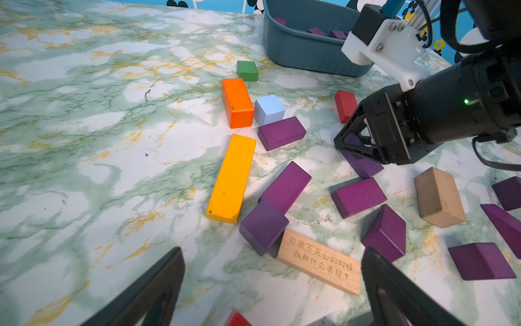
camera-to-orange block located at <236, 97> distance: 9in
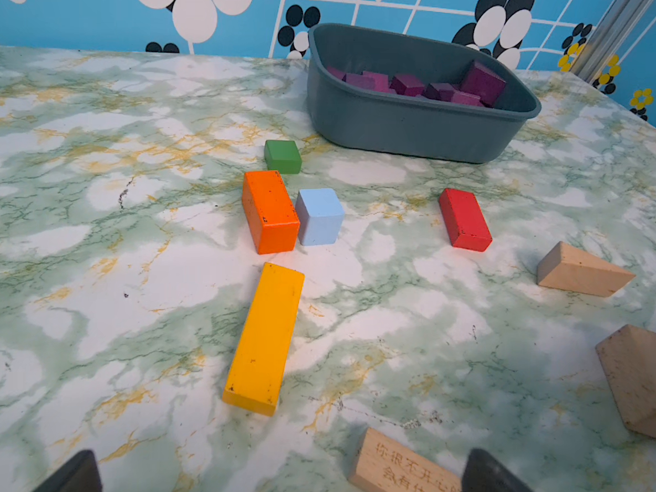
camera-to-yellow bar distance: 8in
